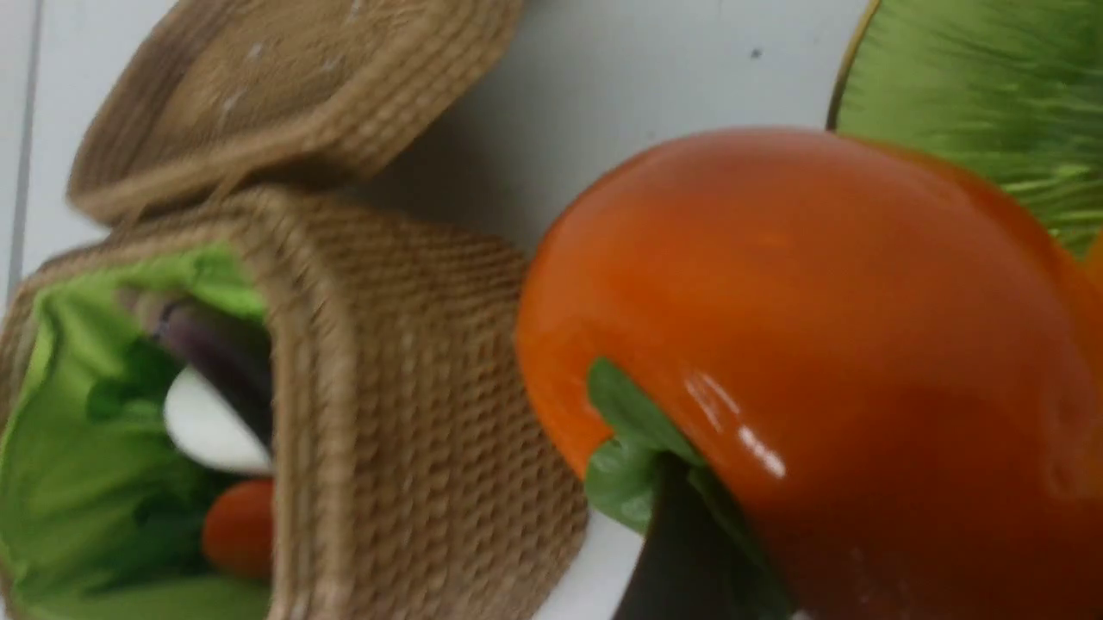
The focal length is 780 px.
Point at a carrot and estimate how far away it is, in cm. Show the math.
Location: (237, 525)
Endpoints: (237, 576), (238, 484)
Size in pixels = √((238 - 237)² + (576 - 484)²) = 92 px
True size ≈ 3.9 cm
Distance from the camera = focal length · true size / size in pixels = 780 · 3.9 / 92 = 33.1 cm
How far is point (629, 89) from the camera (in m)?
0.302
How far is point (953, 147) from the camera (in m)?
0.216
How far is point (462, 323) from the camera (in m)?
0.260
